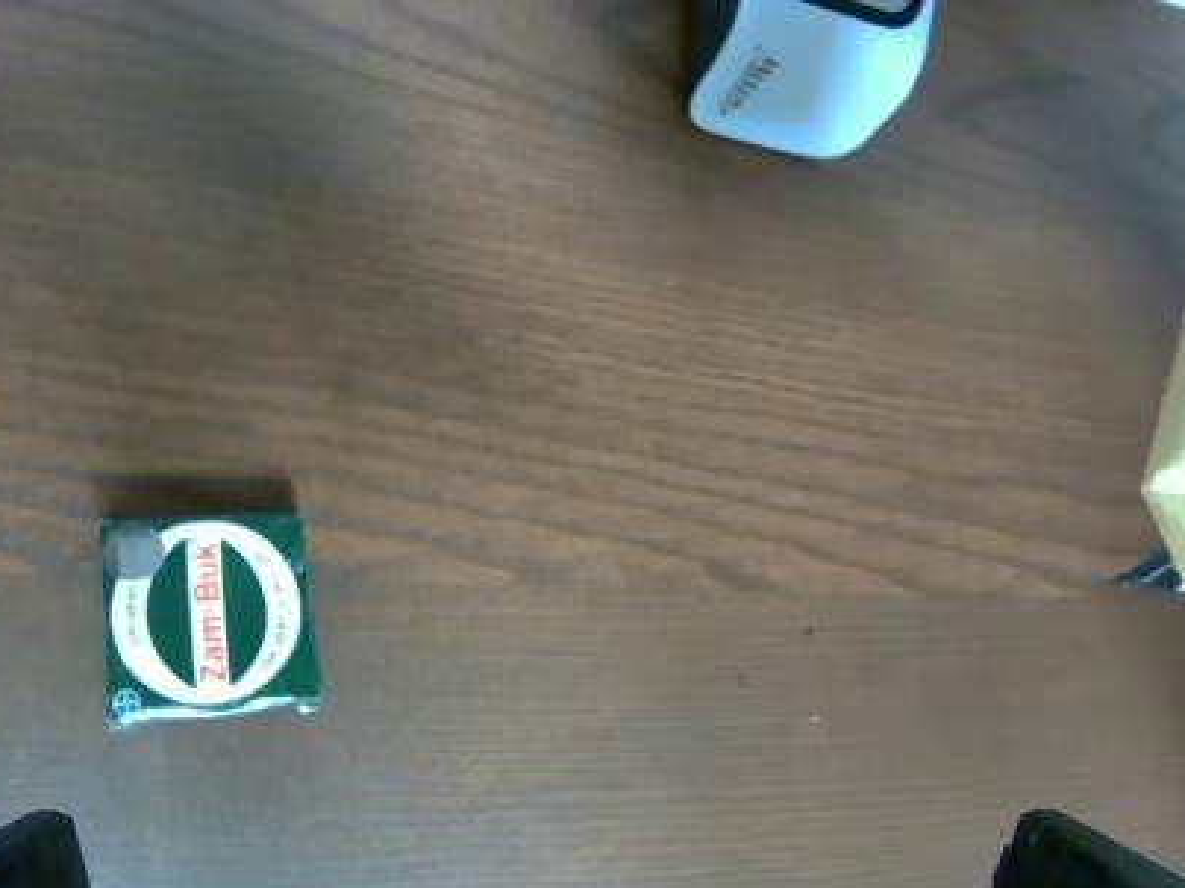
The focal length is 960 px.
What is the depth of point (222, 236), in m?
0.339
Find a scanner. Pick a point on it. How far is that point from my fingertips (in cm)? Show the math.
Where the fingertips would meet: at (524, 869), depth ≈ 9.5 cm
Scanner: at (807, 69), depth ≈ 38.2 cm
Forward = object depth - fingertip depth = 38.2 - 9.5 = 28.7 cm
Right of the fingertips ≈ 11.1 cm
Down from the fingertips ≈ -22.0 cm
Total distance = √(forward² + right² + down²) = √(28.7² + 11.1² + (-22.0)²) = 37.8 cm
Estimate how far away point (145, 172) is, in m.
0.333
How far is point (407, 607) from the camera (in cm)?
34.0
